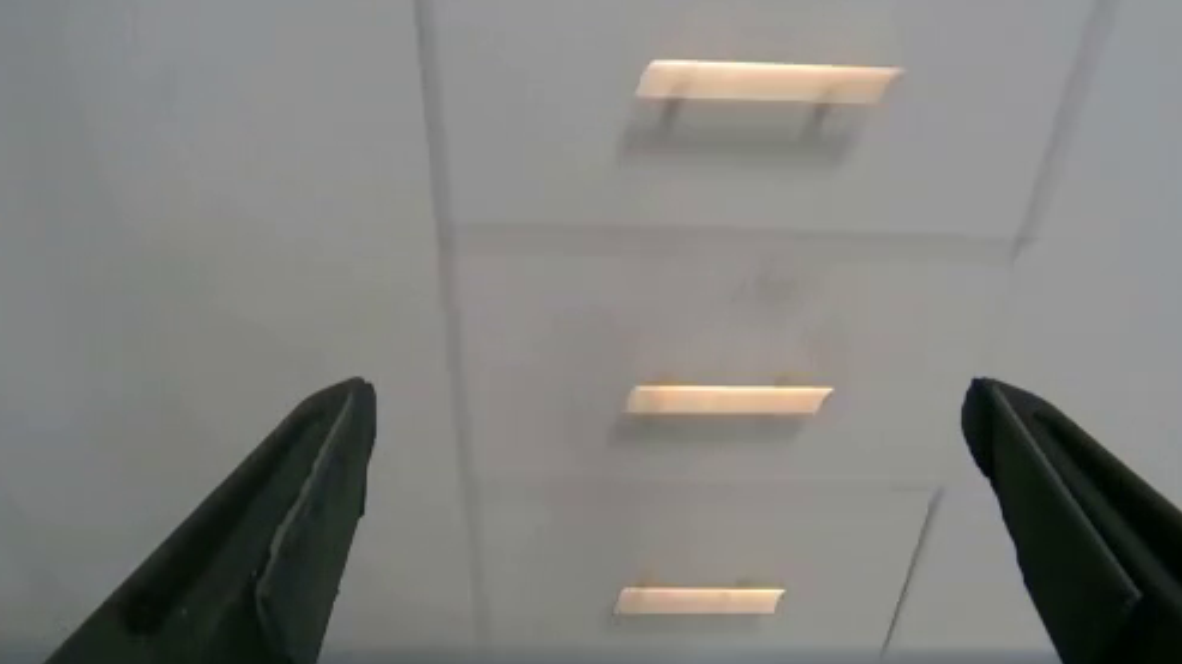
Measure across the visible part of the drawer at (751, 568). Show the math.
True size ≈ 40.1 cm
Opposite edges: (484, 567), (904, 570)
Size in pixels = √((904 − 484)² + (570 − 567)²) = 420 px
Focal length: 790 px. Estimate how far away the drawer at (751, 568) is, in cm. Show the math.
Distance = focal length × true size ÷ size in pixels = 790 × 40.1 ÷ 420 = 75.4 cm
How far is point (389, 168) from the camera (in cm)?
50.9
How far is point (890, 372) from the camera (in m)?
0.613
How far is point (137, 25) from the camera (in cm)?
45.8
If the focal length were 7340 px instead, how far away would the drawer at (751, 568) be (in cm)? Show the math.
Distance = focal length × true size ÷ size in pixels = 7340 × 40.1 ÷ 420 = 700.8 cm
